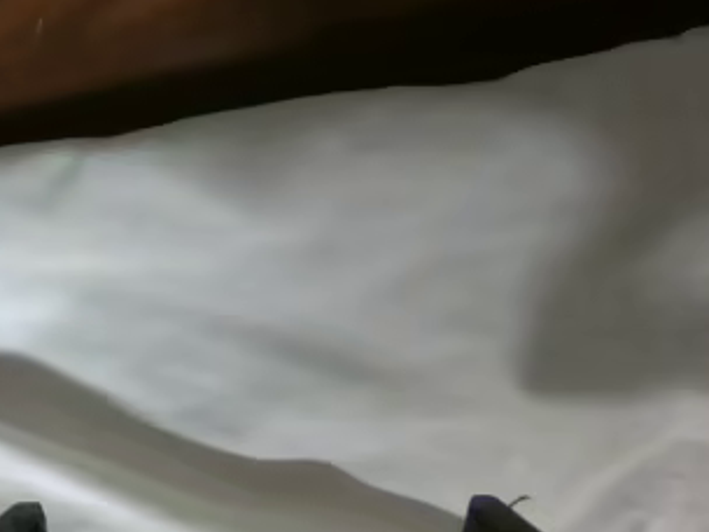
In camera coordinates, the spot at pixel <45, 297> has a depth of 6.0 in.
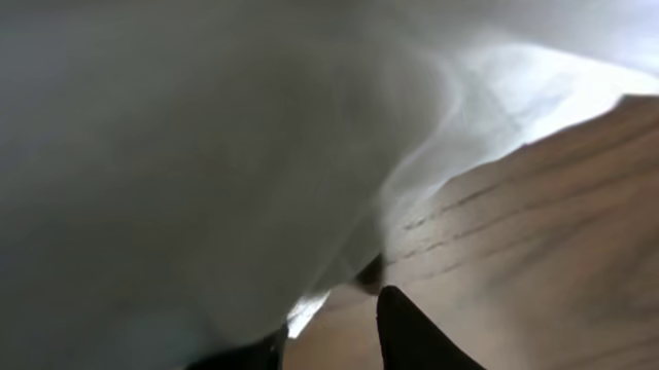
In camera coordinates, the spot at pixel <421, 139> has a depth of 3.1 in.
